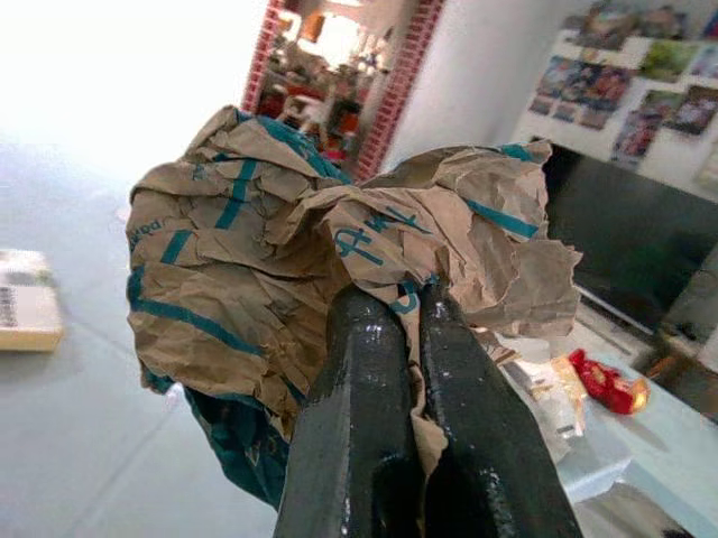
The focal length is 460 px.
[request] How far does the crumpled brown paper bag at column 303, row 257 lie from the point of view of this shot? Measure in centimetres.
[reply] 11.9 centimetres.
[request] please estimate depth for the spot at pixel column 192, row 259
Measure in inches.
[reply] 4.6 inches.
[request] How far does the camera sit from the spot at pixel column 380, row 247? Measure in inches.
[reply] 3.8 inches.
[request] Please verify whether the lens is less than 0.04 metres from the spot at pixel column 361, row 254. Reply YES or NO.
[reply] NO.
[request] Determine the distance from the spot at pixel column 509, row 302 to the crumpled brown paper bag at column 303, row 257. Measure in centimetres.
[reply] 5.7 centimetres.
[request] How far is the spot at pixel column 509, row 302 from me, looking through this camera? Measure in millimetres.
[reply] 124 millimetres.
